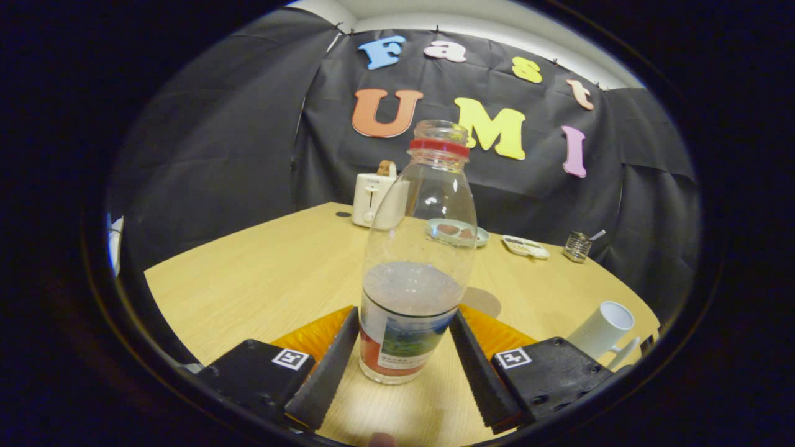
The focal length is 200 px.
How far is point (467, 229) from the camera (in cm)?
9.1
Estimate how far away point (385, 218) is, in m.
0.097
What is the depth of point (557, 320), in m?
0.210
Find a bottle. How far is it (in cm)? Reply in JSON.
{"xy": [423, 228], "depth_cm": 8.8}
